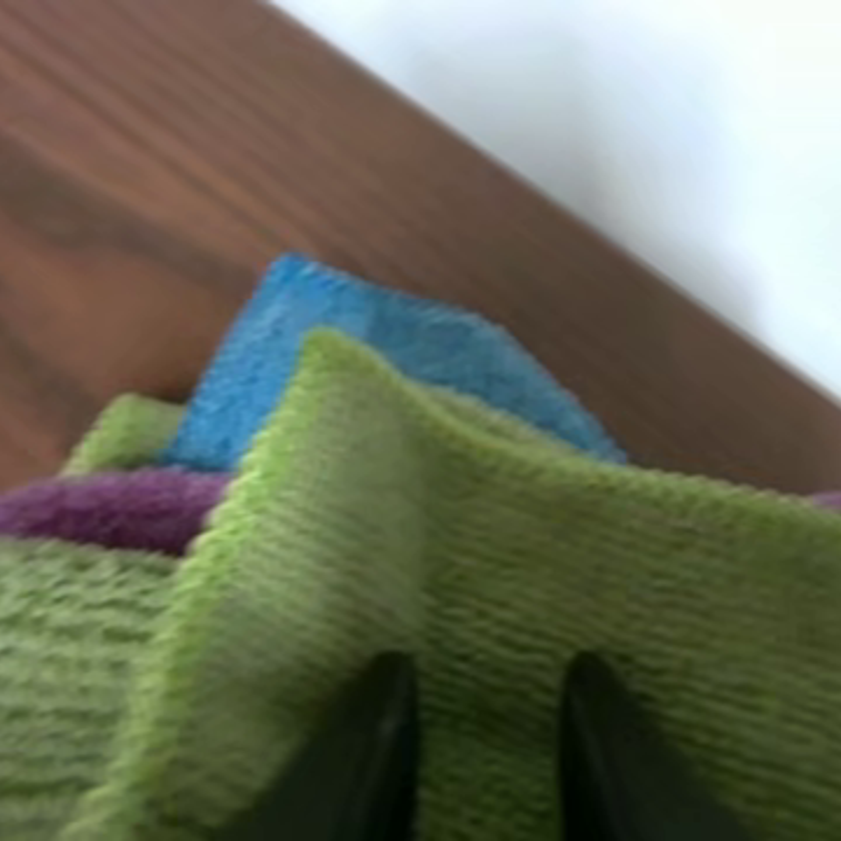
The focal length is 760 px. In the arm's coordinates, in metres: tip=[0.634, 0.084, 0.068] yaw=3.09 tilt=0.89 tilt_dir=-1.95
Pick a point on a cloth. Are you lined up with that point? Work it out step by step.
Cloth: pixel (438, 339)
Spot straight below the gripper: (473, 690)
Error right in the image: about 0.001 m
Error up in the image: about 0.060 m
Image right, in the arm's axes = (cos(yaw), sin(yaw)) = (cos(3.09), sin(3.09)) = (-0.999, 0.052)
Image up, in the arm's axes = (-sin(yaw), cos(yaw)) = (-0.052, -0.999)
Move = error right * image right + error up * image up = 0.001 * (-0.999, 0.052) + 0.060 * (-0.052, -0.999) = (-0.004, -0.060) m
New position = tip + move = (0.634, 0.084) + (-0.004, -0.060) = (0.630, 0.024) m
Length of the move = sqrt((-0.004)^2 + (-0.060)^2) = 0.060 m
Lined up (within 0.02 m)? 0.060 >= 0.02, so no
